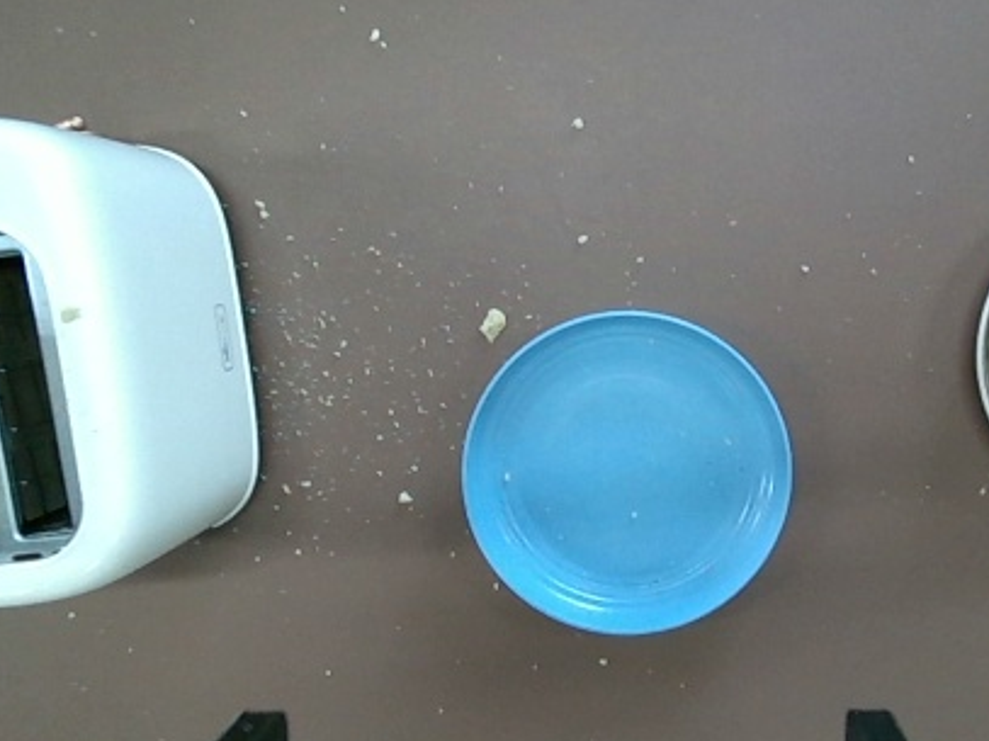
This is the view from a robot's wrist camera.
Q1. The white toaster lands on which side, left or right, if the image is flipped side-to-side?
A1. Right.

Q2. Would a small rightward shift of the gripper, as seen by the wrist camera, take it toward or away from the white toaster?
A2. Away from.

